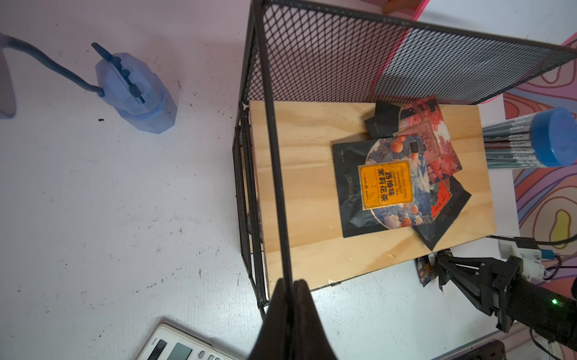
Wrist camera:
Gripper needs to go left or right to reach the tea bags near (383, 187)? Going by the photo, right.
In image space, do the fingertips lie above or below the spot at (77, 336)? The fingertips appear above the spot at (77, 336) in the 2D image.
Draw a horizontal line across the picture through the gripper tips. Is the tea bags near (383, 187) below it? No.
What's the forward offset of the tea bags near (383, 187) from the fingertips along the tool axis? Still 10.4 cm.
